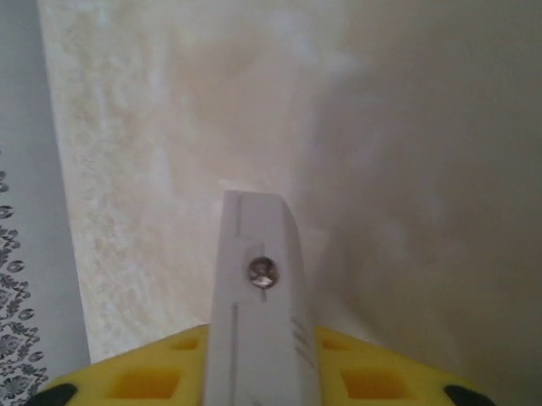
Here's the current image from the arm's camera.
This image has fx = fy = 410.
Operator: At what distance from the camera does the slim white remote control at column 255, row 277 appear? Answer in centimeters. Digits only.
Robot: 7.2
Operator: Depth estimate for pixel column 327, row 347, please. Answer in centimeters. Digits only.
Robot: 8.2
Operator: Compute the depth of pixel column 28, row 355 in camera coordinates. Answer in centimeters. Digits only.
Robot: 42.8
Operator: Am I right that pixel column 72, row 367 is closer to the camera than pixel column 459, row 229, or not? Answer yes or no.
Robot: no
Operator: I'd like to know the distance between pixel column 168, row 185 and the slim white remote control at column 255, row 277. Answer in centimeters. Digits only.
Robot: 10.6
